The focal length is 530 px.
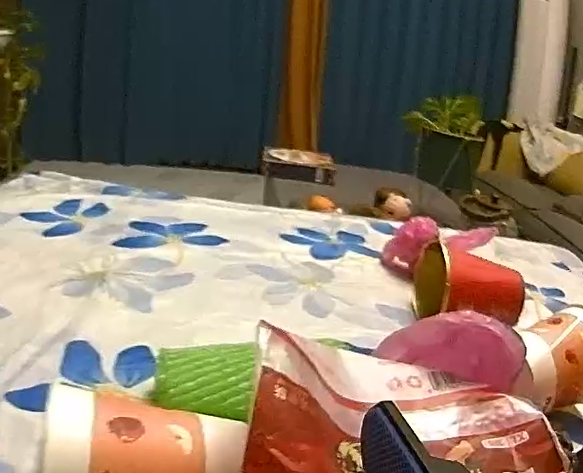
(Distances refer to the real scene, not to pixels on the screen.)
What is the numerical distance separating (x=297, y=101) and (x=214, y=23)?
0.73 m

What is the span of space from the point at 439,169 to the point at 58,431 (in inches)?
54.07

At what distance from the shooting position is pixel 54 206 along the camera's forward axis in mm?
552

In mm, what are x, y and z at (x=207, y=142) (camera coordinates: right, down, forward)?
(-539, -621, 3358)

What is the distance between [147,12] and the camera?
3.01 m

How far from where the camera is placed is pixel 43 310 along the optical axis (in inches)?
13.71

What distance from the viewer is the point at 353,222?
2.107ft

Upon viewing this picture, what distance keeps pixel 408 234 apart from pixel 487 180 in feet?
7.38

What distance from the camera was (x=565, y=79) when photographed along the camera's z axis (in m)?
3.16

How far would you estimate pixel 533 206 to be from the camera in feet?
7.03

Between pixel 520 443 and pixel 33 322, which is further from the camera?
pixel 33 322

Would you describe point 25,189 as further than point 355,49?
No

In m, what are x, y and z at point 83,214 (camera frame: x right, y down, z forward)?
(-0.228, -0.027, 0.540)

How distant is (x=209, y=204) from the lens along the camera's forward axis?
0.64m

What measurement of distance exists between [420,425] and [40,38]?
3493 mm

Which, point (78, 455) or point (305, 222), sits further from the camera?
point (305, 222)

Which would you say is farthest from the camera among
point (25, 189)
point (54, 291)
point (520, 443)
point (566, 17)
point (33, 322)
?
point (566, 17)

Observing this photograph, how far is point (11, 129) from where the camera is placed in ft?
6.79

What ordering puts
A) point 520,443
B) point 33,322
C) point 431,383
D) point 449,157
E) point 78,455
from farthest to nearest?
point 449,157, point 33,322, point 431,383, point 520,443, point 78,455

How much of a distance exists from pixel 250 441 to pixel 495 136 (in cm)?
293.4

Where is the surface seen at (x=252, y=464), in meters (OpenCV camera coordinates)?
(-0.010, 0.072, 0.154)

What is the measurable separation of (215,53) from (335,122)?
2.949 ft

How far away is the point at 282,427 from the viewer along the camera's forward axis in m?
0.16
